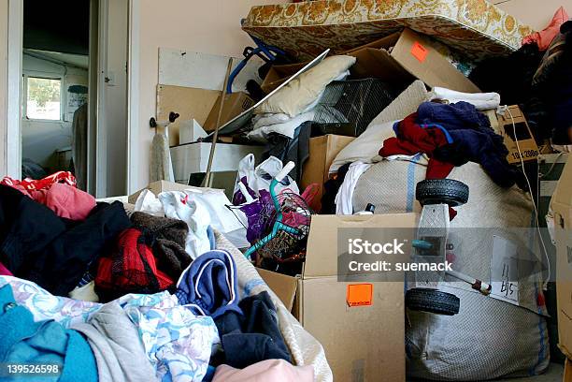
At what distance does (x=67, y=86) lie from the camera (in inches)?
241

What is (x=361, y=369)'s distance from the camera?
162 centimetres

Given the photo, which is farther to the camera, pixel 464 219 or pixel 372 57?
pixel 372 57

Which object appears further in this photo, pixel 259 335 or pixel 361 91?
pixel 361 91

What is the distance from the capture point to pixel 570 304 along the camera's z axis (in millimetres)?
1238

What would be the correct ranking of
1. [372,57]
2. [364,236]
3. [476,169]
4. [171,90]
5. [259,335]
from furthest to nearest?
[171,90], [372,57], [476,169], [364,236], [259,335]

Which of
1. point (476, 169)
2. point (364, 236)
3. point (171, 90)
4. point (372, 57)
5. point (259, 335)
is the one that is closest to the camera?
point (259, 335)

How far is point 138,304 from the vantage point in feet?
3.10

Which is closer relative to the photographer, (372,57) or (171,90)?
(372,57)

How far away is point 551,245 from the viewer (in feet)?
6.42

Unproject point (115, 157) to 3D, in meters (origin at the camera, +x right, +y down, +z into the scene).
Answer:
(-1.37, -0.27, 4.19)

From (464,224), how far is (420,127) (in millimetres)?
411

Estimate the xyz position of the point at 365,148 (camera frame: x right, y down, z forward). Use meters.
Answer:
(0.35, -0.19, 2.29)

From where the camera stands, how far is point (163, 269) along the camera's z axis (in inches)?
47.4

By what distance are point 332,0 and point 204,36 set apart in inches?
47.3

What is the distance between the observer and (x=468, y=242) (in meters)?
1.88

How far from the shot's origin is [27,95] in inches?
232

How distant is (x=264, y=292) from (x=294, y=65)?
7.57 ft

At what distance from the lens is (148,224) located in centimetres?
135

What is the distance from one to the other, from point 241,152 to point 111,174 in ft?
4.65

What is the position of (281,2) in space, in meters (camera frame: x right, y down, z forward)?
(-0.03, -1.41, 3.92)

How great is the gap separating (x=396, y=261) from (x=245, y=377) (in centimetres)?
97

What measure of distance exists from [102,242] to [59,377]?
48 cm
